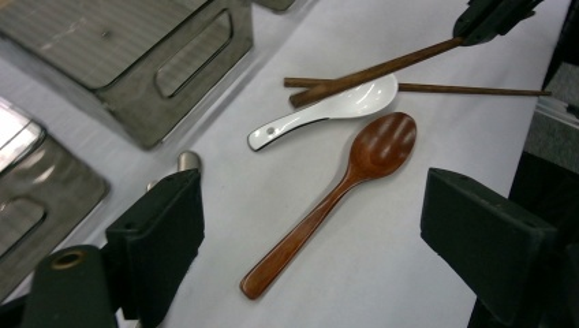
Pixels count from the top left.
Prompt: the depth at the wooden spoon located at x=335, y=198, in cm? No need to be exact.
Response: Roughly 22 cm from the viewpoint.

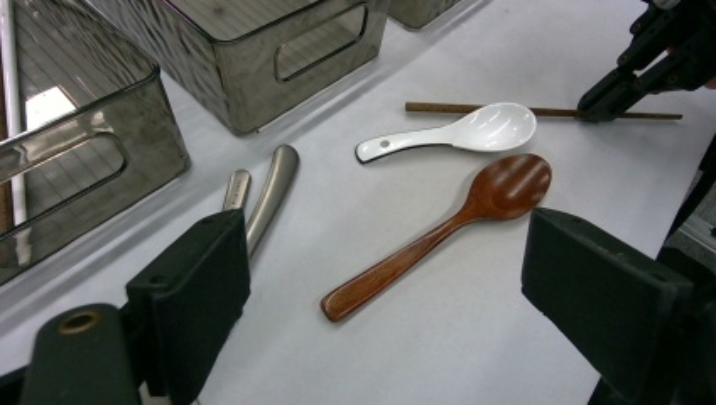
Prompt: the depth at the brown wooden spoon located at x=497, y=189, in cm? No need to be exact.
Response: Roughly 24 cm from the viewpoint.

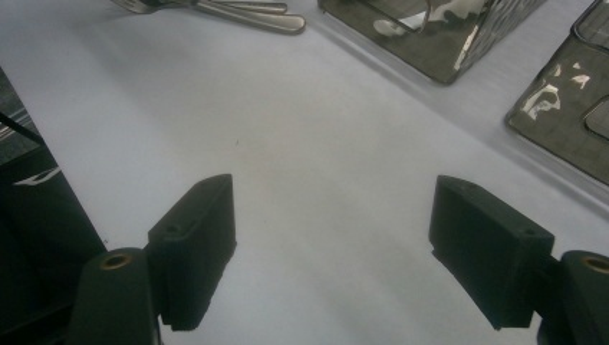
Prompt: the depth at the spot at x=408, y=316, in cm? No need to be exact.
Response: Roughly 17 cm from the viewpoint.

